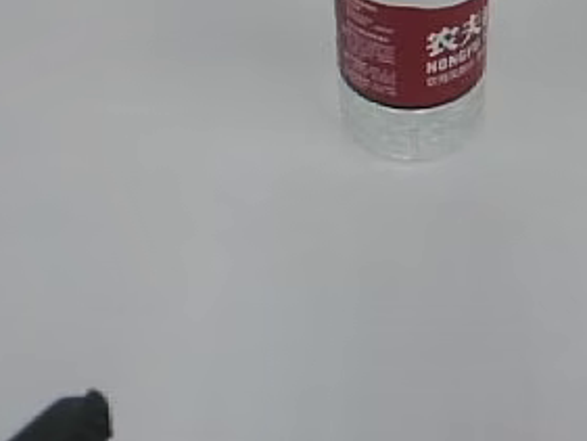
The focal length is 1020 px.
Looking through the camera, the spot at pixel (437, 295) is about 39.3 centimeters away.
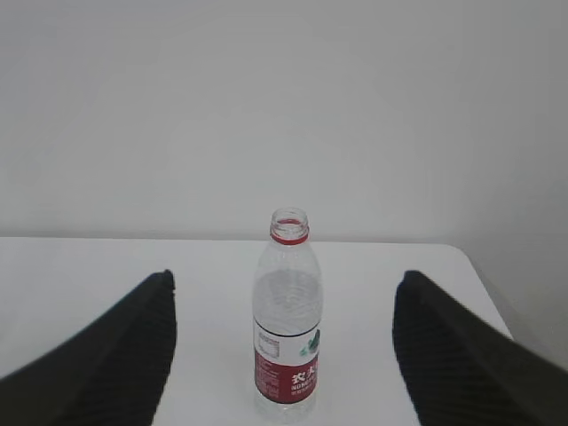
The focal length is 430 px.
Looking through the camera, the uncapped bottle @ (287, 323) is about 36.3 centimeters away.
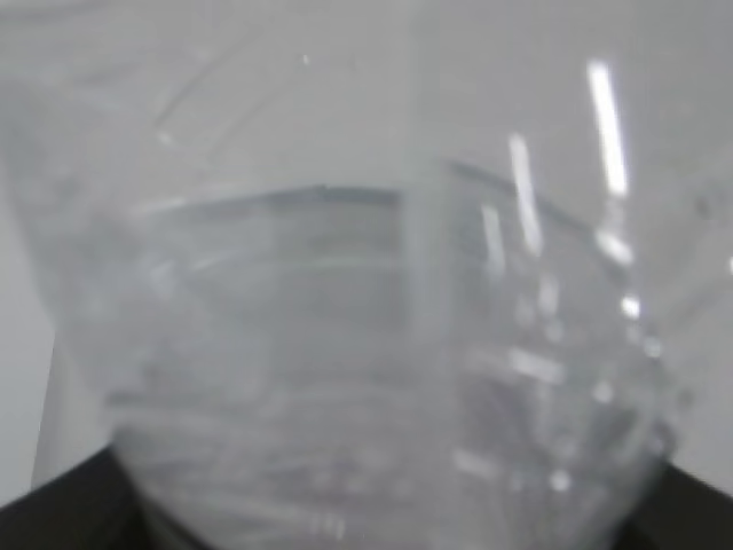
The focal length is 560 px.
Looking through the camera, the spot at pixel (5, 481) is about 38.4 centimeters away.
